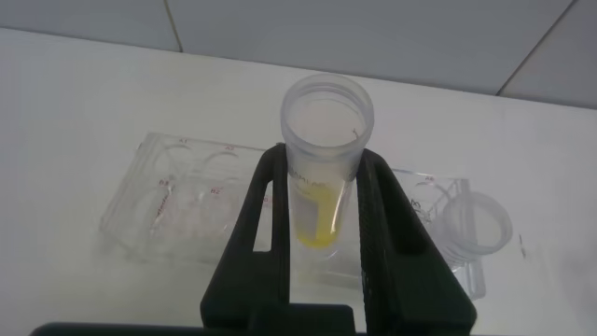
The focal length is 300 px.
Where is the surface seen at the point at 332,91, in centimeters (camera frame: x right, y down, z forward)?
(1.3, -2.9, 10.8)

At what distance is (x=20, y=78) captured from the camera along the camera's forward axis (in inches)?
14.49

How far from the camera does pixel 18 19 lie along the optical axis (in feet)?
1.307

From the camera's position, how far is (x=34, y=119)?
0.334 metres

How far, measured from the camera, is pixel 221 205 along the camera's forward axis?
0.271m

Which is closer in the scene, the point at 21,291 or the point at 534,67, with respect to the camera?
the point at 21,291

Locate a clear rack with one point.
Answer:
(177, 202)

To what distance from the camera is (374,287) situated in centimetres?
8.2

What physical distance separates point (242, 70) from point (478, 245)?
1.073 feet

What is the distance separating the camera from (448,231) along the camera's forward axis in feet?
0.494

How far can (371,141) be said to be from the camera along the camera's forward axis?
32.4 cm

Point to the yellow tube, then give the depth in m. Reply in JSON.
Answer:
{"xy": [321, 163], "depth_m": 0.107}

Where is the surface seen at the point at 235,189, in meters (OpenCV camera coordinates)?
(-0.056, 0.017, 0.281)

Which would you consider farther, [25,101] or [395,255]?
[25,101]

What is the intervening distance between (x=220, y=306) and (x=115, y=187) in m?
0.273

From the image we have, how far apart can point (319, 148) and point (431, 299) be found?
0.178 feet

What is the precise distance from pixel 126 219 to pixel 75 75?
227 mm

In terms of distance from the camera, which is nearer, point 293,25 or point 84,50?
point 293,25

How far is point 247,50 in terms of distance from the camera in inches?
14.82
